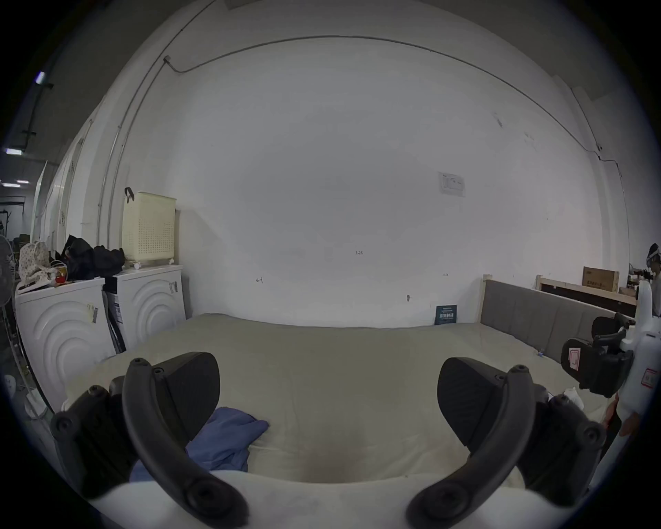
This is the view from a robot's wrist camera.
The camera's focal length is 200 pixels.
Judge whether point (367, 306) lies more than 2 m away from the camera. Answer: No
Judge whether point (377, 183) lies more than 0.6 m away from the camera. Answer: Yes
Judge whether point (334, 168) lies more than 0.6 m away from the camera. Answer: Yes
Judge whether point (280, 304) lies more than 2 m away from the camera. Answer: No
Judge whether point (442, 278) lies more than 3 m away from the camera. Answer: No
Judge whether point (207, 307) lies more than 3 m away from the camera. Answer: No
